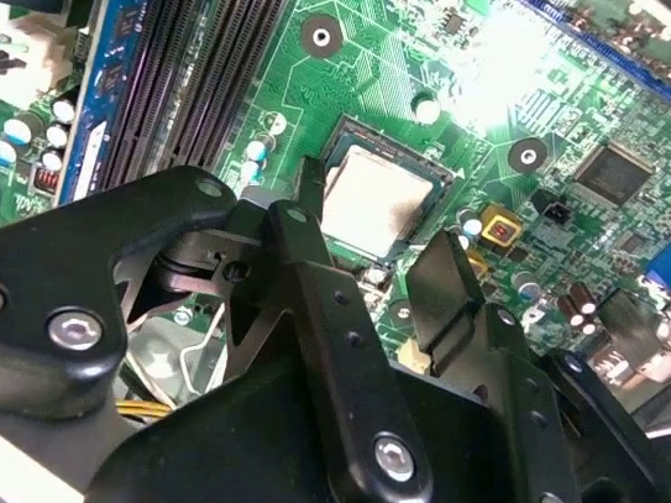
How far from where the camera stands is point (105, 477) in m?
0.054

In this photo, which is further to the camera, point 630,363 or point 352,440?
point 630,363

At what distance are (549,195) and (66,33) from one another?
0.502ft

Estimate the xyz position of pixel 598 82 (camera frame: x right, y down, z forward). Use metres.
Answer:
(0.079, -0.051, 0.145)

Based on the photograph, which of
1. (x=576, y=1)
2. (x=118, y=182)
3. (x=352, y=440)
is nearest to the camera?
(x=352, y=440)

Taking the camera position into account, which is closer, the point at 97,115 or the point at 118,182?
the point at 97,115

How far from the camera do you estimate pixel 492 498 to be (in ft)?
0.241

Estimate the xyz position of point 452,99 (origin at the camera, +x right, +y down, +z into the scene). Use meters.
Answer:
(0.036, -0.046, 0.149)

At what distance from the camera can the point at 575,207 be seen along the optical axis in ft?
0.550

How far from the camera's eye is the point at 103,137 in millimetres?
144

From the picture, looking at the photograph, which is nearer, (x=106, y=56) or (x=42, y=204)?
(x=106, y=56)

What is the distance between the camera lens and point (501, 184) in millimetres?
164

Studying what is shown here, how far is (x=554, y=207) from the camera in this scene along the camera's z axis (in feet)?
0.519

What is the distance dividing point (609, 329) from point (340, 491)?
16.1 centimetres

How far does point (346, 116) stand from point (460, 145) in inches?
1.49

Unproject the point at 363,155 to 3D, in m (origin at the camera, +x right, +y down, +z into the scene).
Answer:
(0.009, -0.030, 0.153)

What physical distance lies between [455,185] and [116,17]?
0.359ft

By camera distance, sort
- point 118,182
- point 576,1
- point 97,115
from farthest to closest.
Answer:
point 118,182 → point 97,115 → point 576,1

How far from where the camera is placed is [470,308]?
123 mm

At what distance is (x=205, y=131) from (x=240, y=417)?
107 millimetres

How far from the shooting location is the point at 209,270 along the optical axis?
0.105 m

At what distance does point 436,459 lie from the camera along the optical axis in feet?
0.246

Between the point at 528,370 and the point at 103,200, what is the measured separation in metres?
0.087
